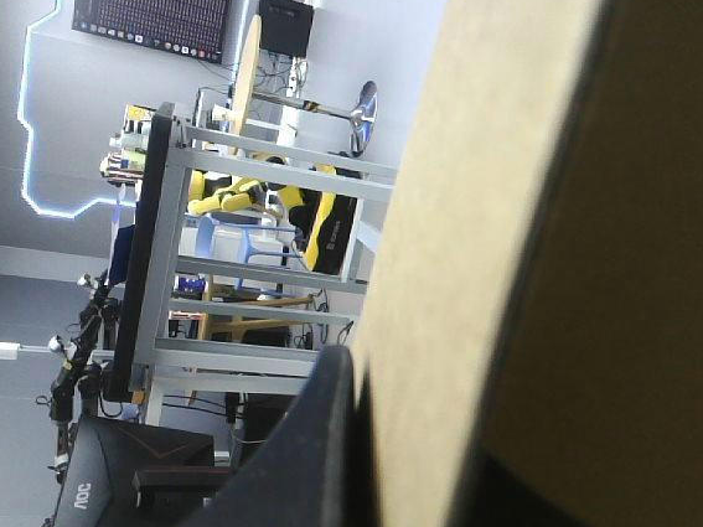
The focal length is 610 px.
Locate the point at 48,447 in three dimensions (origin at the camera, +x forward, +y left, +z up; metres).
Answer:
(4.245, 2.015, -1.220)

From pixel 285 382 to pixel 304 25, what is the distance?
167.47 inches

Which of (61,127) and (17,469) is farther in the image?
(61,127)

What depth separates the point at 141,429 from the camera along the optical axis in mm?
1856

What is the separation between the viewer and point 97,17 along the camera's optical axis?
5.849 meters

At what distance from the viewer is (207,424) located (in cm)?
295.1

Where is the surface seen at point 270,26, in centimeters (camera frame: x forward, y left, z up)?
(546.7, 72.8, 214.4)

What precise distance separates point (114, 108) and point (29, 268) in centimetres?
190.1

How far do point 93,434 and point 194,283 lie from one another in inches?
99.34

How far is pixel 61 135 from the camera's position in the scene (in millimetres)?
6152

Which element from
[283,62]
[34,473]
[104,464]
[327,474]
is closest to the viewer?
[327,474]

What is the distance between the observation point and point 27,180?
622.3cm

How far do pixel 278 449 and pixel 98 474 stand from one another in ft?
5.759

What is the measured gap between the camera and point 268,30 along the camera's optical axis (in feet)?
17.954

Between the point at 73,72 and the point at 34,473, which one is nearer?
the point at 34,473

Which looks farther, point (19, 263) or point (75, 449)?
point (19, 263)

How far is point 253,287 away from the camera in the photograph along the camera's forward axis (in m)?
4.797

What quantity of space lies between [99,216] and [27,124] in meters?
1.107

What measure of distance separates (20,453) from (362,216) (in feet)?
9.380

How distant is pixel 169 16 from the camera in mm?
5971

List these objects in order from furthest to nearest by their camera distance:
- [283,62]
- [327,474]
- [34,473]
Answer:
[283,62] → [34,473] → [327,474]

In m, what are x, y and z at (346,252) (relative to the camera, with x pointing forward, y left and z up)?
(3.308, 0.027, 0.061)

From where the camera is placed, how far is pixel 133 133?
2711mm
